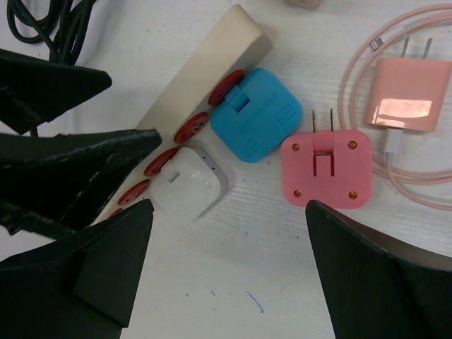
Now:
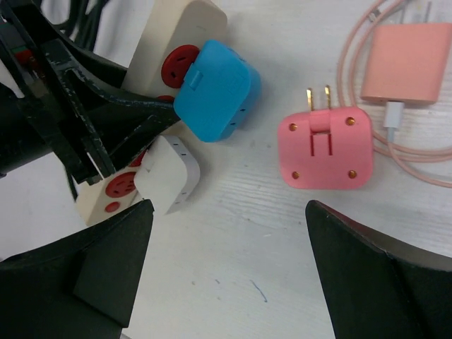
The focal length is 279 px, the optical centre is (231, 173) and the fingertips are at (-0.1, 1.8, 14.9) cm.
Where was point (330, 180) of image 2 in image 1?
[331, 199]
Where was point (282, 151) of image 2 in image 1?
[284, 169]
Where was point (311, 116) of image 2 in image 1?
[315, 138]
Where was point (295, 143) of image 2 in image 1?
[298, 163]
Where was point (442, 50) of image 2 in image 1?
[444, 86]
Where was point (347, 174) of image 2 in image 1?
[348, 194]
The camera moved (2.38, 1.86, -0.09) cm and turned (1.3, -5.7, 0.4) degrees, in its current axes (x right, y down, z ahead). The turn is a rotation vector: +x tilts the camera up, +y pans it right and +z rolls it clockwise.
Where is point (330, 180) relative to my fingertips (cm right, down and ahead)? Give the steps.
Match in image 1: (331, 199)
Lens distortion: small
Without the rotation = (331, 199) rotated by (-1.3, 5.7, -0.4) degrees = (364, 206)
Disparity in x = 364 - 330 = 34 px
Pixels from centre = 364 - 231 = 133 px
Depth = (focal length · move right - pixels from centre · move ahead) / disparity = (279 · 2.38 - 133 · (-0.09)) / 34 = (664.02 - (-11.97)) / 34 = 675.99 / 34 = 19.9 cm
Right of the camera = (x - centre x) · depth / focal length = (330 - 231) · 19.9 / 279 = 7.1 cm
Down from the camera = (y - centre y) · depth / focal length = (180 - 173) · 19.9 / 279 = 0.5 cm
From the fingertips = (right, down, depth) - fingertips = (7.1, 0.5, 19.9) - (-0.1, 1.8, 14.9) = (7.2, -1.3, 5.0) cm
Is that point where the fingertips would close? no
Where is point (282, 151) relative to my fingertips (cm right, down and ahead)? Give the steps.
Match in image 1: (284, 169)
Lens distortion: small
Without the rotation = (284, 169) rotated by (-1.3, 5.7, -0.4) degrees = (313, 175)
Disparity in x = 313 - 282 = 31 px
Pixels from centre = 313 - 231 = 82 px
Depth = (focal length · move right - pixels from centre · move ahead) / disparity = (279 · 2.38 - 82 · (-0.09)) / 31 = (664.02 - (-7.38)) / 31 = 671.4 / 31 = 21.7 cm
Right of the camera = (x - centre x) · depth / focal length = (282 - 231) · 21.7 / 279 = 4.0 cm
Down from the camera = (y - centre y) · depth / focal length = (151 - 173) · 21.7 / 279 = -1.7 cm
From the fingertips = (right, down, depth) - fingertips = (4.0, -1.7, 21.7) - (-0.1, 1.8, 14.9) = (4.1, -3.5, 6.8) cm
Is that point where the fingertips would close? no
